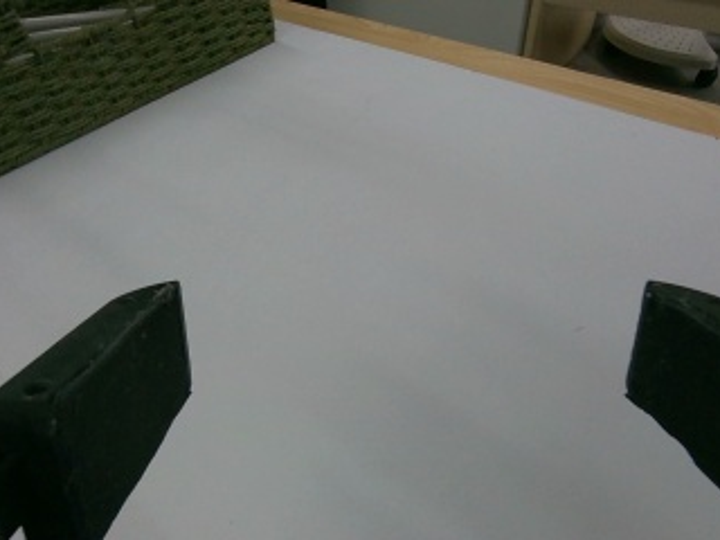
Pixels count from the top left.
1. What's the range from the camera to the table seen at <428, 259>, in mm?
That's 284 millimeters.
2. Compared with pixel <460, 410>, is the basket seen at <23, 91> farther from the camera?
Yes.
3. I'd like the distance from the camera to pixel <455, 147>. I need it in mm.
362 millimeters from the camera.
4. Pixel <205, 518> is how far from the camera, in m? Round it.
It's roughly 0.19 meters from the lens.
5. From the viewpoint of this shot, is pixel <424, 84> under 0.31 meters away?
No.
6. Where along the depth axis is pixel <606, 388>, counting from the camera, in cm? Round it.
That's 22 centimeters.
